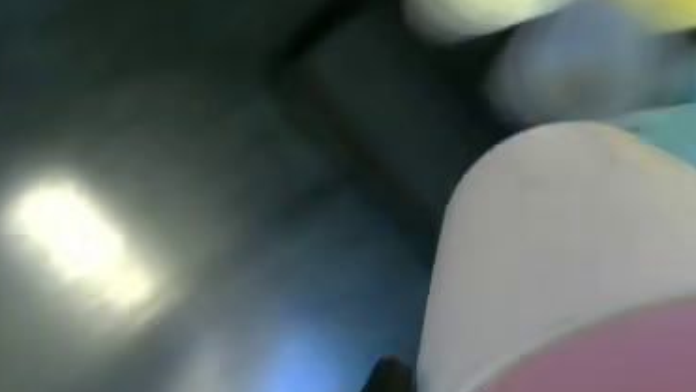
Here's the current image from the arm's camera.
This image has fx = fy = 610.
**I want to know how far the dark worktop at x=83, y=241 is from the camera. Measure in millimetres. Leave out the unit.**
381

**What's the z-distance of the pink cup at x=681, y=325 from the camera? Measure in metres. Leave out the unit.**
0.120

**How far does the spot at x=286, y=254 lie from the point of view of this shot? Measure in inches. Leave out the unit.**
15.4

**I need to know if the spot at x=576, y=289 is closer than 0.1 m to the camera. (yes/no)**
yes

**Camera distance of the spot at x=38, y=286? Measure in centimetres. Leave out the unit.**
38.0

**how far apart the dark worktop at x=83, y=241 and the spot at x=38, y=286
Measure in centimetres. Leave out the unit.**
3.8

